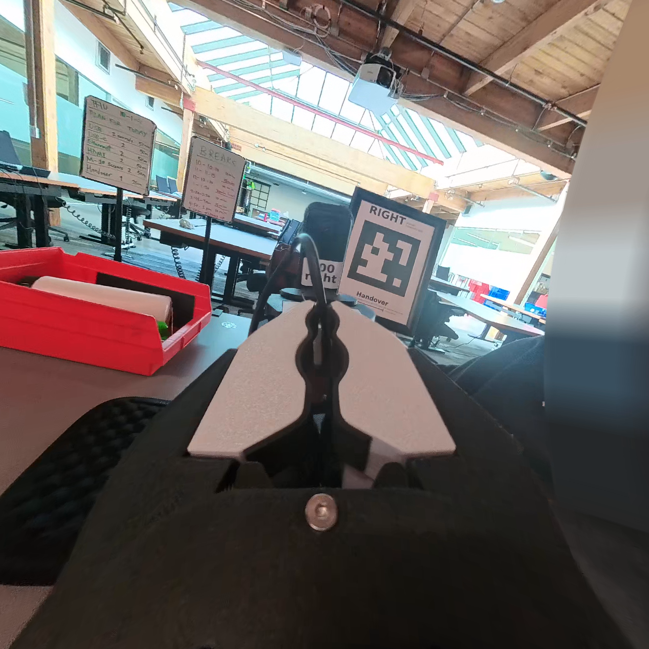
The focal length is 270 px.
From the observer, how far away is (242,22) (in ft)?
10.36

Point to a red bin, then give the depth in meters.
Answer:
[88,336], 0.370 meters

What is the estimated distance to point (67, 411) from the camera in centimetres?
31.1

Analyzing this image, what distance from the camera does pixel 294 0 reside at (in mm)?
3147

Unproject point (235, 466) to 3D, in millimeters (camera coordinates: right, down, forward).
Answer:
(-20, 32, 62)

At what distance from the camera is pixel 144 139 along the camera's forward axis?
4.061 ft

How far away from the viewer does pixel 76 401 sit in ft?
1.07

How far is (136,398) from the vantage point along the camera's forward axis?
13.06 inches

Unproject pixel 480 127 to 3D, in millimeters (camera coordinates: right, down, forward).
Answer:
(2228, -2801, 3880)

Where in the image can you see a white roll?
(102, 298)

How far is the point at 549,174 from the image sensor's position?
4.66 metres

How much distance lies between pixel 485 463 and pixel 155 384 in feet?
1.44

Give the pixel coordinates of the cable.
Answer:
(306, 246)

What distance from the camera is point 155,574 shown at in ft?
0.14

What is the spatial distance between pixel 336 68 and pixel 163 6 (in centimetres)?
313.9

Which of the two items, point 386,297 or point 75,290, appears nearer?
point 75,290

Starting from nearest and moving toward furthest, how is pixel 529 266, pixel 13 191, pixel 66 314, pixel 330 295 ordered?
pixel 330 295 < pixel 66 314 < pixel 13 191 < pixel 529 266

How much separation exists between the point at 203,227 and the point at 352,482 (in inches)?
87.89

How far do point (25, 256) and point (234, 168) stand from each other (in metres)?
1.12

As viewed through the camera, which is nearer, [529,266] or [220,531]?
[220,531]
